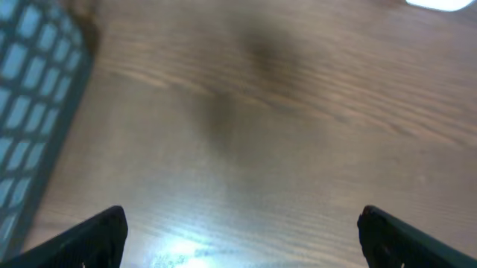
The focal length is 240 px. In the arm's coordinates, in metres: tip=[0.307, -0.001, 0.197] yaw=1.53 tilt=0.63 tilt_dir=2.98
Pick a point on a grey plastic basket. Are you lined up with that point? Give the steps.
Grey plastic basket: pixel (45, 56)
Where the gripper would land if it went straight down: (223, 189)
Offset right in the image ≈ -0.167 m
Offset up in the image ≈ 0.122 m
Image right, in the arm's axes = (cos(yaw), sin(yaw)) = (cos(1.53), sin(1.53)) = (0.041, 0.999)
Image up, in the arm's axes = (-sin(yaw), cos(yaw)) = (-0.999, 0.041)
Move = offset right × image right + offset up × image up = -0.167 × (0.041, 0.999) + 0.122 × (-0.999, 0.041) = (-0.129, -0.162) m
New position = tip + move = (0.307, -0.001) + (-0.129, -0.162) = (0.178, -0.163) m
Distance to move = √((-0.129)² + (-0.162)²) = 0.207 m
Lined up (within 0.02 m)? 0.207 ≥ 0.02, so no
